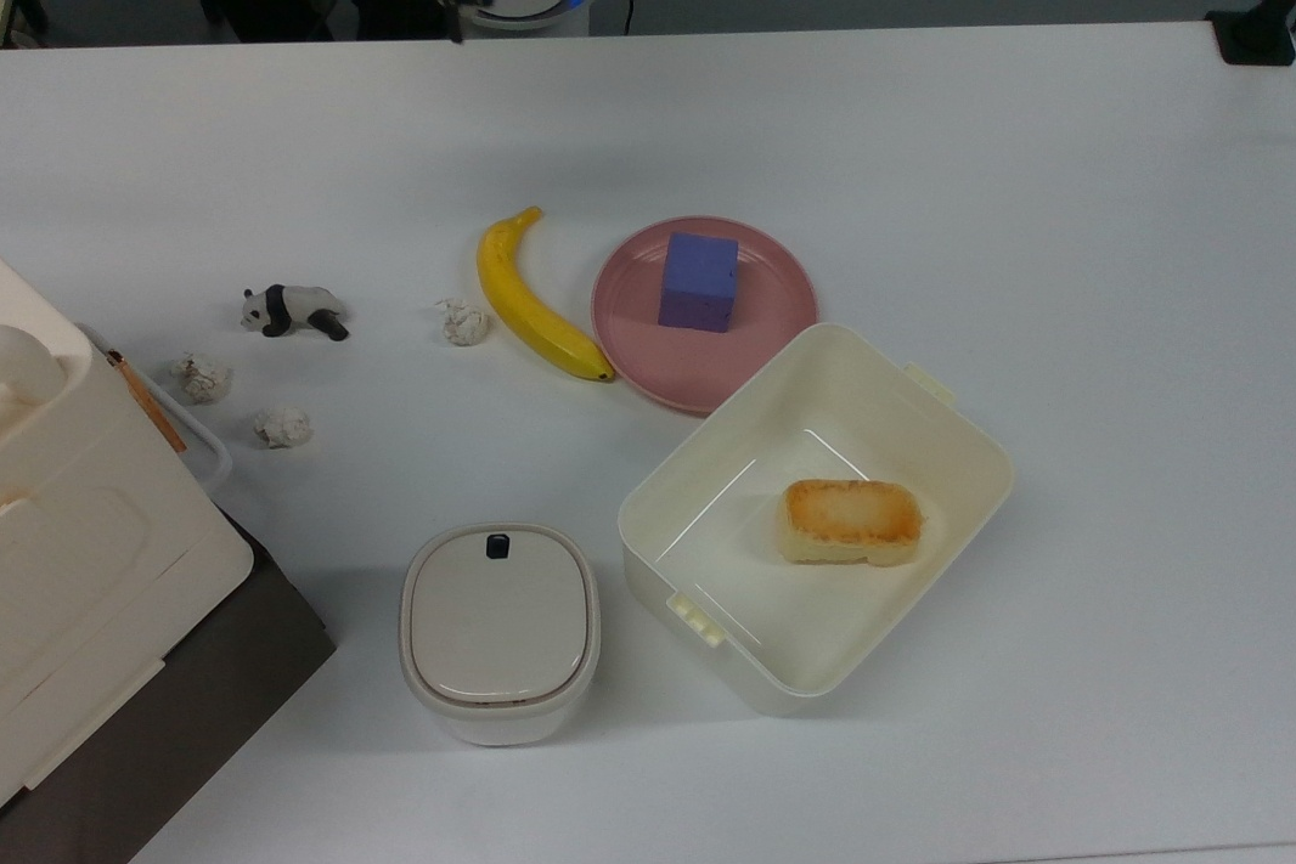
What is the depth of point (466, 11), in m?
0.664
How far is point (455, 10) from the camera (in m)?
0.659
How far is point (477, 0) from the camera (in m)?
0.640
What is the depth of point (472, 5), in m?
0.668
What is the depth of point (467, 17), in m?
0.668
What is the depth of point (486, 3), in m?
0.642
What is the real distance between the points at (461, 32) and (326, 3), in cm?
9.3
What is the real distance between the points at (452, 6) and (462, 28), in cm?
2.7
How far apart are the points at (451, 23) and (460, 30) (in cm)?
0.9
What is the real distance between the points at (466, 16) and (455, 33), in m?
0.016
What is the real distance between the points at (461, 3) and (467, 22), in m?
0.025
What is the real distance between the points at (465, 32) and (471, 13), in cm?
1.6
